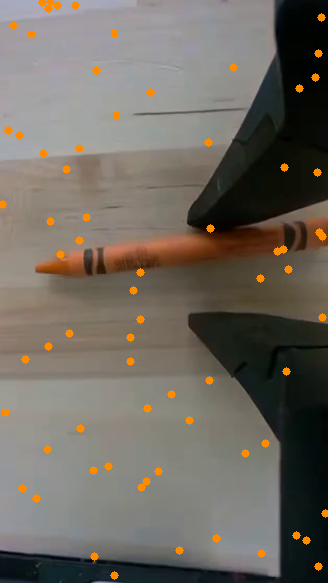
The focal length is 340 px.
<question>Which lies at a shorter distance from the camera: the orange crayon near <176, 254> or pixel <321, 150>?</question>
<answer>It's pixel <321, 150>.</answer>
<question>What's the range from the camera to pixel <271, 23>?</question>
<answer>Around 10 centimetres.</answer>
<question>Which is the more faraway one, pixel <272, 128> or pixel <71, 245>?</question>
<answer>Pixel <71, 245> is the more distant one.</answer>
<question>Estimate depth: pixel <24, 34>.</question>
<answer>I'd estimate 10 centimetres.</answer>
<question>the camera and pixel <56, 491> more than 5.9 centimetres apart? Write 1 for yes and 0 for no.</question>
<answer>1</answer>
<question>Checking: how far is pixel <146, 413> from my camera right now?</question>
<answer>About 10 centimetres from the camera.</answer>
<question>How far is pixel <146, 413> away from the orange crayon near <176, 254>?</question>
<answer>About 5 centimetres, straight-line.</answer>
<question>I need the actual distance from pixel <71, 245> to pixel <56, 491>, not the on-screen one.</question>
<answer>The distance is about 8 centimetres.</answer>
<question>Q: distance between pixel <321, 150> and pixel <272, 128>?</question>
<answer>About 1 centimetre.</answer>
